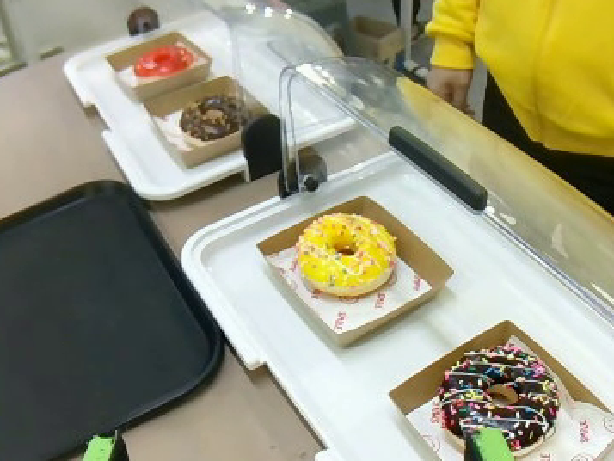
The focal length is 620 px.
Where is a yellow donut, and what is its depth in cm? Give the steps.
Location: (344, 250)
Opposite edges: (298, 255), (394, 255)
Apparent size = 394 - 298 = 96 px
Actual size ~ 8.8 cm
Depth = focal length * actual size / apparent size = 620 * 8.8 / 96 = 56.8 cm
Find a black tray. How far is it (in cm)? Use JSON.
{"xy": [73, 327], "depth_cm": 56.5}
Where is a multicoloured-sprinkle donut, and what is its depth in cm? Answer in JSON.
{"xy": [501, 387], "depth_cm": 45.0}
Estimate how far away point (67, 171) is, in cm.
75.0
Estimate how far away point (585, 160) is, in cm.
78.2
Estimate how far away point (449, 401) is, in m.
0.450
